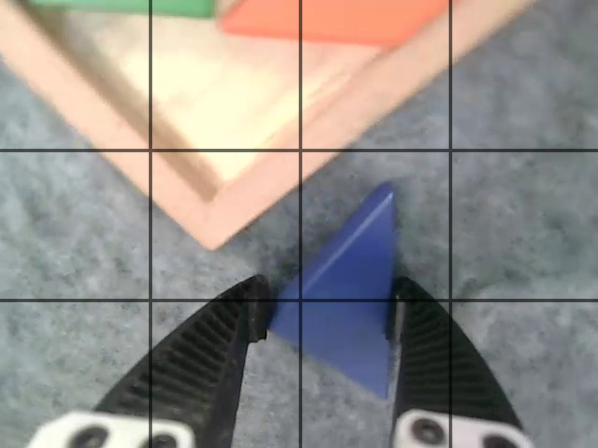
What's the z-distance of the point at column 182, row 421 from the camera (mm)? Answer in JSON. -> {"answer_mm": 78}
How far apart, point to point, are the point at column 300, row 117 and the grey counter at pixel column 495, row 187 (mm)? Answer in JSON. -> {"answer_mm": 56}
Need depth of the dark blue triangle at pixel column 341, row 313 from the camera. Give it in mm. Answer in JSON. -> {"answer_mm": 117}
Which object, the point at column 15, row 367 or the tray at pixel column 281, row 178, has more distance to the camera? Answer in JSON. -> {"answer": "point at column 15, row 367"}
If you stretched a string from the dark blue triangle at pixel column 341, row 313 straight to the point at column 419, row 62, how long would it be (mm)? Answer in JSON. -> {"answer_mm": 66}
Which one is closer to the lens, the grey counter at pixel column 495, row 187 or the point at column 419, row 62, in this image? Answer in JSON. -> {"answer": "point at column 419, row 62"}
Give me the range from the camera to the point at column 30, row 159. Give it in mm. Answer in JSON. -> {"answer_mm": 109}
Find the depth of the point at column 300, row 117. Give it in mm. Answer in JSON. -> {"answer_mm": 101}
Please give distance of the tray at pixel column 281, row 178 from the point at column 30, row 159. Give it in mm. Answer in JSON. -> {"answer_mm": 65}
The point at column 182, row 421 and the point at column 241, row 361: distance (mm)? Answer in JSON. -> {"answer_mm": 28}
